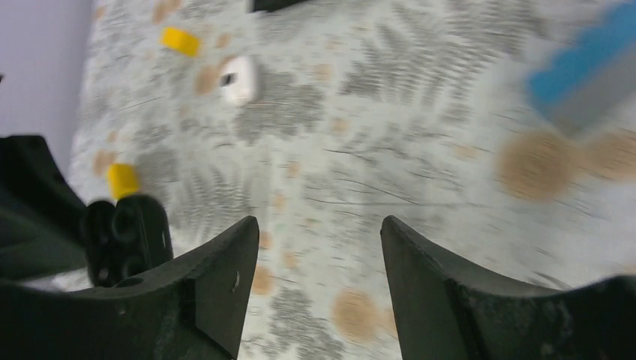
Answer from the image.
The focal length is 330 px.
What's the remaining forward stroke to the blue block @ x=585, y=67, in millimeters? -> 78 millimeters.
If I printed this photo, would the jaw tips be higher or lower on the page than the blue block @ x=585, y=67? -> Lower.
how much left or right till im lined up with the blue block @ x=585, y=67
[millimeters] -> Right: 144 millimeters.
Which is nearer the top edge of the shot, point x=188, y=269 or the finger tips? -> The finger tips.
